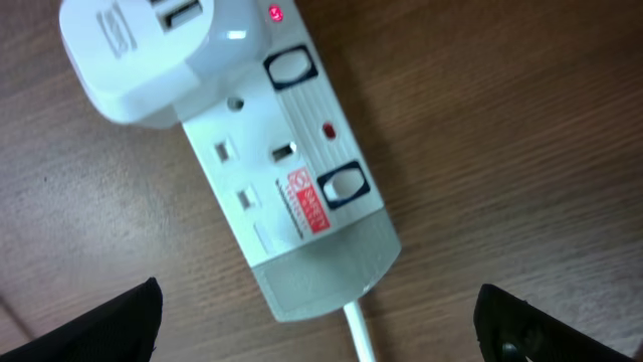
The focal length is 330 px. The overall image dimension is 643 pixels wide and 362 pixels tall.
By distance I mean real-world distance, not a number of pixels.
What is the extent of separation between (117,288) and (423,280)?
0.539 feet

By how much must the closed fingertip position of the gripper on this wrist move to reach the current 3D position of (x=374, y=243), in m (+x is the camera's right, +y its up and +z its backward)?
(0.025, 0.007, -0.048)

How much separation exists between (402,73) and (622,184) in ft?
0.38

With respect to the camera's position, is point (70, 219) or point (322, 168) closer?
point (322, 168)

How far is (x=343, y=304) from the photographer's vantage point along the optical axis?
0.467ft

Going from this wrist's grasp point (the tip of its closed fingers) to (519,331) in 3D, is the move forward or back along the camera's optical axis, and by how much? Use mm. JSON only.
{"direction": "back", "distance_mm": 20}

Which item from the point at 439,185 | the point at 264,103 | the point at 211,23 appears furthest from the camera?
the point at 439,185

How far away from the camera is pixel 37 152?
6.85 inches

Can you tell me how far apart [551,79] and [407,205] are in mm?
88

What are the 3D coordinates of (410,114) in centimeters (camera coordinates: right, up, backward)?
(4.4, 3.2, -15.6)

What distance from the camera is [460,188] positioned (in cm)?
15.8

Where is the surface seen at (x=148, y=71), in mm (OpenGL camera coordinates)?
(-55, 35, -104)

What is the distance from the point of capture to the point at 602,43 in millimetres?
147

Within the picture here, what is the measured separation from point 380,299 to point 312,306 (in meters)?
0.04

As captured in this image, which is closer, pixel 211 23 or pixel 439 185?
pixel 211 23

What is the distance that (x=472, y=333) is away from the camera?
0.16 meters

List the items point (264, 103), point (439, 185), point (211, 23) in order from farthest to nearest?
point (439, 185)
point (264, 103)
point (211, 23)

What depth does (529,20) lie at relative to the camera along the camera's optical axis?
148mm

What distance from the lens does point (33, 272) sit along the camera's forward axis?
18.1cm

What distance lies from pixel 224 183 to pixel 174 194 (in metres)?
0.04

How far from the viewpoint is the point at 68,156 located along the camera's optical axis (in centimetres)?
17.3

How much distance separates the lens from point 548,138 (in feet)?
0.50

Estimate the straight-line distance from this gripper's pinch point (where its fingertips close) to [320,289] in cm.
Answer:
4.9

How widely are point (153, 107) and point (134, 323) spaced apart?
6.8cm

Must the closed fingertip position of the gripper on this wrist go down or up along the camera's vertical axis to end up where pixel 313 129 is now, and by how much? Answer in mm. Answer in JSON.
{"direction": "up", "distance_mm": 57}

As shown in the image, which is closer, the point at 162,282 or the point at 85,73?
the point at 85,73

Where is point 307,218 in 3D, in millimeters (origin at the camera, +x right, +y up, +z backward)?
(-5, -17, -140)
